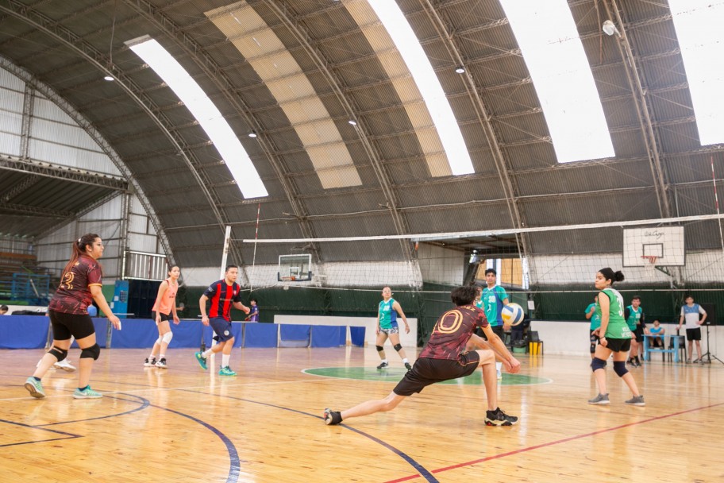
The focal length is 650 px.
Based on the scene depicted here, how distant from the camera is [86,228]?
40.5 m

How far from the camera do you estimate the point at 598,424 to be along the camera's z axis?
6.63 metres

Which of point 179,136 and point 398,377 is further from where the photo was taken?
point 179,136

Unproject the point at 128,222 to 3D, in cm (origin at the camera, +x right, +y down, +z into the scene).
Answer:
(-1372, -110, 3838)

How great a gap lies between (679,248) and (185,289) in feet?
90.9

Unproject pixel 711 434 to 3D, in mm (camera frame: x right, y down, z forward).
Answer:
(3331, 1841, 6227)

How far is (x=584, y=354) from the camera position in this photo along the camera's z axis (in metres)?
25.8

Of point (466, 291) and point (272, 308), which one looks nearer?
point (466, 291)

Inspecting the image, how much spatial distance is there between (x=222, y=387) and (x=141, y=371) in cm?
292

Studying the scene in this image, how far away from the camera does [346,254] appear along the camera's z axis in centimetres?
3375

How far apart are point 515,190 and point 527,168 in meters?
1.08

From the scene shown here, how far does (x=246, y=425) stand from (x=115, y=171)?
116ft

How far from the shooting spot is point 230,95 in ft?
99.6

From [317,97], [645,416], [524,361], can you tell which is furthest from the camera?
[317,97]

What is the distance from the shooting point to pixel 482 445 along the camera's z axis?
206 inches

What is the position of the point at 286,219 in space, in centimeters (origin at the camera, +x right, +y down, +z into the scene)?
(-393, -114, 3422)

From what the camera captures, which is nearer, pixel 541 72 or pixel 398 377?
pixel 398 377

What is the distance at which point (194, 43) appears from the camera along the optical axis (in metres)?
28.8

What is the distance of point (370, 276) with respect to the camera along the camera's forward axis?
33250 millimetres

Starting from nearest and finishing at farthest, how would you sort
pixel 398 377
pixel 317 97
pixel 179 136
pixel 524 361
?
pixel 398 377, pixel 524 361, pixel 317 97, pixel 179 136

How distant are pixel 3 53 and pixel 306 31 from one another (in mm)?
17034

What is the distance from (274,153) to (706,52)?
62.1 feet

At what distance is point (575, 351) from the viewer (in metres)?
26.2
